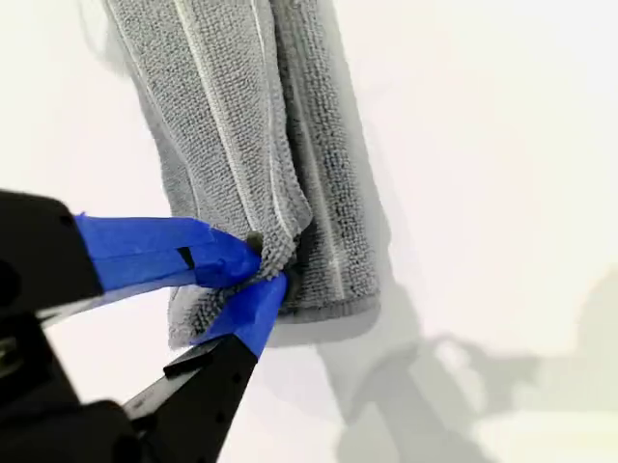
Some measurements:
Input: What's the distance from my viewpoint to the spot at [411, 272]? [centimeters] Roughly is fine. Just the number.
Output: 14
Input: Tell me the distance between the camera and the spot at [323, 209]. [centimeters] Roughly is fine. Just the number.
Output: 14
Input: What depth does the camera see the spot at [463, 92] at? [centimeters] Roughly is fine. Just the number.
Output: 12
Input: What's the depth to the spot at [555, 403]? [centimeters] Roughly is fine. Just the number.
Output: 12
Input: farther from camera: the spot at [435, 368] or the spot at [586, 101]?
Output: spot at [435, 368]
